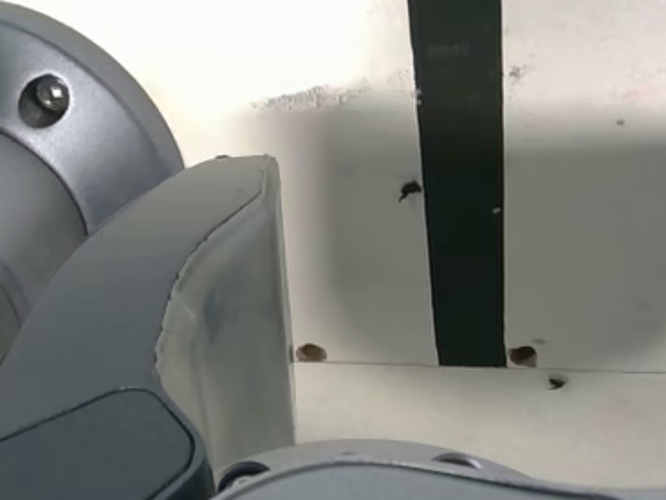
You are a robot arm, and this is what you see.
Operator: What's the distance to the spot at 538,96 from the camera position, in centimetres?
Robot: The depth is 17 centimetres.
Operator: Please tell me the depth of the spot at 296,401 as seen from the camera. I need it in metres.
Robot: Estimated at 0.24 metres.
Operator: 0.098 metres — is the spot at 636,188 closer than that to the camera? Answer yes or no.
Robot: no
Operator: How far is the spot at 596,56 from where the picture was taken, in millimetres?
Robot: 160 millimetres or so.
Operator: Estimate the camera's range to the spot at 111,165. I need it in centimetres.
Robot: Around 18 centimetres.
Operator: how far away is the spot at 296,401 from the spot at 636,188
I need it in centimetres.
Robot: My estimate is 13 centimetres.
